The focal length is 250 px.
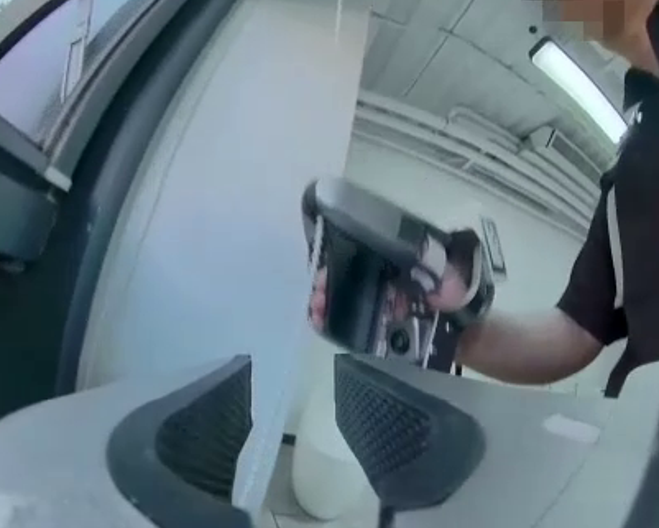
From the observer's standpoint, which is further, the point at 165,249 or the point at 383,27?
the point at 383,27

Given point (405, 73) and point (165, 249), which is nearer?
point (165, 249)

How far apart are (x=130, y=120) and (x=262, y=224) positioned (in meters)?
0.19

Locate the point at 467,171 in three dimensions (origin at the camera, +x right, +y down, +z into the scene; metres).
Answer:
(1.317, -0.825, 2.148)

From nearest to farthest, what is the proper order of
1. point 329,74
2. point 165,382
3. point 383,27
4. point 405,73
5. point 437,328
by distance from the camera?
point 165,382 < point 437,328 < point 329,74 < point 383,27 < point 405,73

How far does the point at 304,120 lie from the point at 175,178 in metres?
0.17

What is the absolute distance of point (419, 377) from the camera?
8.0 cm

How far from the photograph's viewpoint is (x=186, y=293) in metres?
0.23

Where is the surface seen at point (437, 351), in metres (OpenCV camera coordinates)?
(0.077, 0.062, 0.171)

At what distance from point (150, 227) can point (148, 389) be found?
218 millimetres

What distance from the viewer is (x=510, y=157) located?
179.9 cm

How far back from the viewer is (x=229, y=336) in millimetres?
233

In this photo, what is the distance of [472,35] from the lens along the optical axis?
3.787ft

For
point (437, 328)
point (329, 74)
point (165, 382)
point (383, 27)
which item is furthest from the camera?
point (383, 27)

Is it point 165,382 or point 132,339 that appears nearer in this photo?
point 165,382

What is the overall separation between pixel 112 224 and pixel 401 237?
0.912 ft

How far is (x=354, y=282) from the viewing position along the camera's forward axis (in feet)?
0.65

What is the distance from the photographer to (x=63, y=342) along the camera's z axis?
16.0 cm

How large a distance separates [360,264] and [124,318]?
242 millimetres

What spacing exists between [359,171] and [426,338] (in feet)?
6.43

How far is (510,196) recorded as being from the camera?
2.28m

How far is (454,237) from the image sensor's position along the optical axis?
0.18 metres

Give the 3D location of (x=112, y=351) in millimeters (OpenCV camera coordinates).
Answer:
(-221, 99, 196)
